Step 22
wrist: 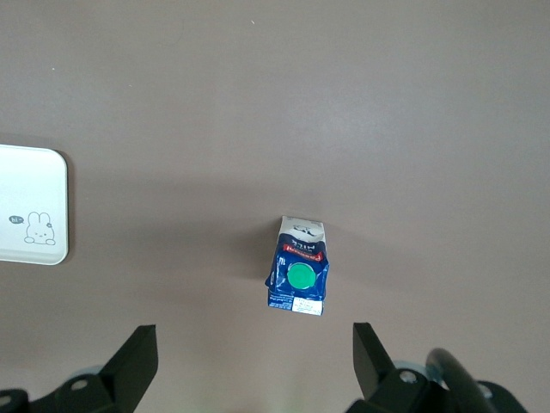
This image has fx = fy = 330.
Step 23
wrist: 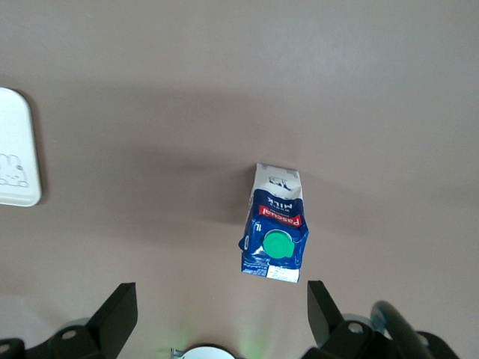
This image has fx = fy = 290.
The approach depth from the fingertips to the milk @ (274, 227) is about 18 centimeters.
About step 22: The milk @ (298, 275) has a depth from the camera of 42 centimeters.
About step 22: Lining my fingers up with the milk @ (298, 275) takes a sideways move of 4 centimeters right.
